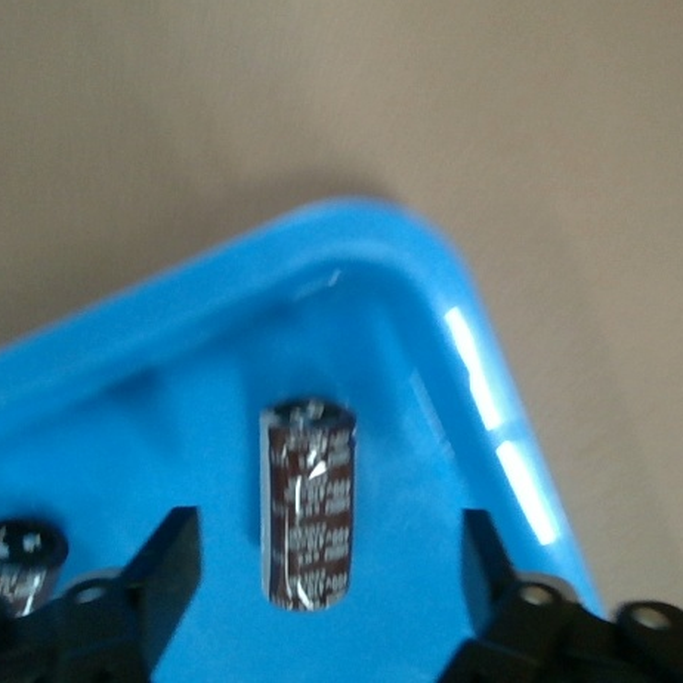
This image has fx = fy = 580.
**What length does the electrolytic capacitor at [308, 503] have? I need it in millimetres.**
70

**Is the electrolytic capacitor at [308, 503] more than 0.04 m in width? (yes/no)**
no

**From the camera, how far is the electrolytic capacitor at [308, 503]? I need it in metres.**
0.179

